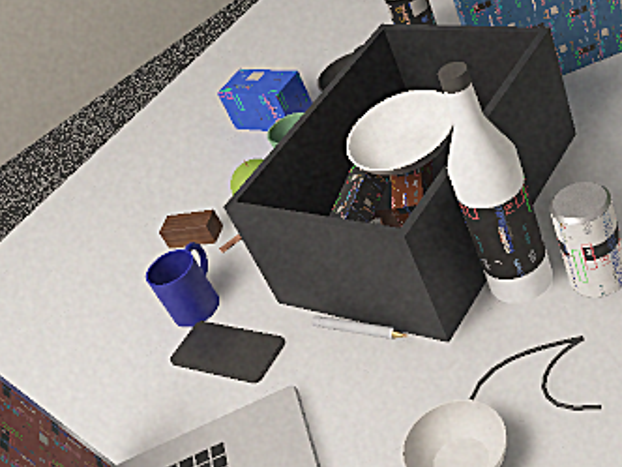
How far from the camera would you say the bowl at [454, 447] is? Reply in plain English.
The estimated depth of the bowl at [454, 447] from the camera is 99.3 centimeters.
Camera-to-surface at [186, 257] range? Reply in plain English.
The camera sees the surface at [186, 257] at a depth of 130.2 centimeters.
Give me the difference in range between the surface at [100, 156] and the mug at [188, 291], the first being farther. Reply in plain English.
The depth of the surface at [100, 156] exceeds that of the mug at [188, 291] by 46.7 centimeters.
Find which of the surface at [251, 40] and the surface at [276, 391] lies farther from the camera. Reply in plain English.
Checking the surface at [251, 40] against the surface at [276, 391], the farther from the camera turns out to be the surface at [251, 40].
